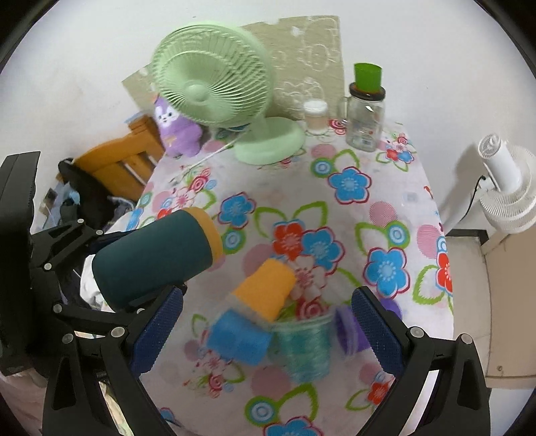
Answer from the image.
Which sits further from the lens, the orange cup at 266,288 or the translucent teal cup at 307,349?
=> The orange cup
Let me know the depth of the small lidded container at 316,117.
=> 40.7 cm
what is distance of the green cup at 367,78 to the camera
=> 25.4 cm
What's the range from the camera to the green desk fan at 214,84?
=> 23.4 cm
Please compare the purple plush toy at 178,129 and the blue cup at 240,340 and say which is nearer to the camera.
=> The blue cup
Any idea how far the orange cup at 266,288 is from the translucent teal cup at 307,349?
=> 8.9 cm
